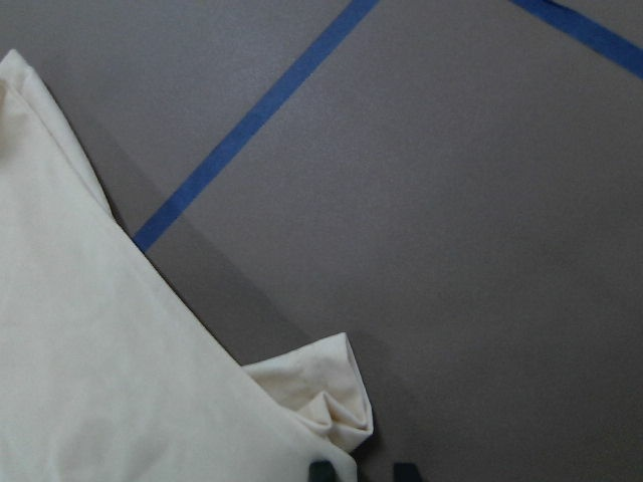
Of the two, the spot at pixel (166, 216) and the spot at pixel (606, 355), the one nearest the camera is the spot at pixel (606, 355).
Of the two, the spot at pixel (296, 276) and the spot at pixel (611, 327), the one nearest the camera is the spot at pixel (611, 327).
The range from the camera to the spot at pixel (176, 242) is 20.1 cm.
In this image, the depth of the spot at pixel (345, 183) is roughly 18.8 cm.
